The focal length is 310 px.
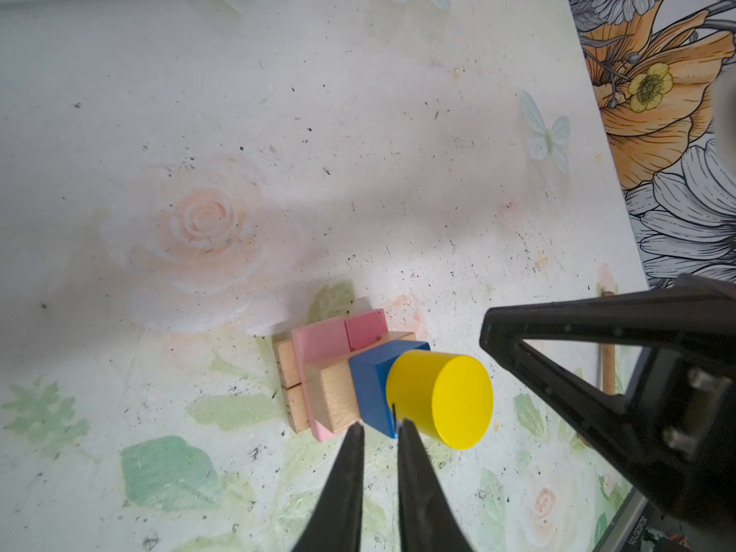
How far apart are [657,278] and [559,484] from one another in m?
0.43

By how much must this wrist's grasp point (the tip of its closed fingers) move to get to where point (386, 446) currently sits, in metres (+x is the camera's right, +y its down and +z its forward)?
(0.010, 0.066, 0.130)

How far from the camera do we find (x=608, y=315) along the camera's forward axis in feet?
0.34

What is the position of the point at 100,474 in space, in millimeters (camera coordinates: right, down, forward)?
(-126, 88, 157)

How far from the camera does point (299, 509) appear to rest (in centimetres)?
19.4

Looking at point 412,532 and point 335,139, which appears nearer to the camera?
point 412,532

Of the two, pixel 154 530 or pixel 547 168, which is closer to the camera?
pixel 154 530

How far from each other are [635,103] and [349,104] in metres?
0.54

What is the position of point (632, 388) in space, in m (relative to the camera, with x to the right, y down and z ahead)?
(0.107, 0.042, 0.120)

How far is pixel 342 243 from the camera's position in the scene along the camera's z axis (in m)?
0.23

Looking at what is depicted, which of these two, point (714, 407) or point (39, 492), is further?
point (39, 492)

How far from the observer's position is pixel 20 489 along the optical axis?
144 millimetres

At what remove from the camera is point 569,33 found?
1.455ft

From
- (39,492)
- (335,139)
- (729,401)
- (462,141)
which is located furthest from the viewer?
(462,141)

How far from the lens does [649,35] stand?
1.481 ft

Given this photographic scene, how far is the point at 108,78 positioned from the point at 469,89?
300 millimetres

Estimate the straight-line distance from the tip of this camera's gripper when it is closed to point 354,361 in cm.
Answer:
5.6

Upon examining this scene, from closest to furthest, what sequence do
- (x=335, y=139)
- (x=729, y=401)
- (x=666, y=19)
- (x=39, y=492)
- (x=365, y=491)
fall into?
(x=729, y=401)
(x=39, y=492)
(x=365, y=491)
(x=335, y=139)
(x=666, y=19)

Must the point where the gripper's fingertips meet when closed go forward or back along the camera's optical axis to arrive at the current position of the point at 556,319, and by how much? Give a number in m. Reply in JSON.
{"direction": "forward", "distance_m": 0.020}

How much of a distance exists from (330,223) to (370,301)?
0.201 ft

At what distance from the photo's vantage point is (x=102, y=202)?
168 mm

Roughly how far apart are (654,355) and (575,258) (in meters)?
0.31

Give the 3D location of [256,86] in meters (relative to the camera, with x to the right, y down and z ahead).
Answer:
(-0.076, -0.122, 0.213)

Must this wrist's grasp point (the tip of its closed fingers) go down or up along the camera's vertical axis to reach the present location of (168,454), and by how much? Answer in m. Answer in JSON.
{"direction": "down", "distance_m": 0.038}

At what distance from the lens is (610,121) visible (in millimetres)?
522

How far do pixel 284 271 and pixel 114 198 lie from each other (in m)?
0.09

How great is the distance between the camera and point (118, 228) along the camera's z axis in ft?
0.56
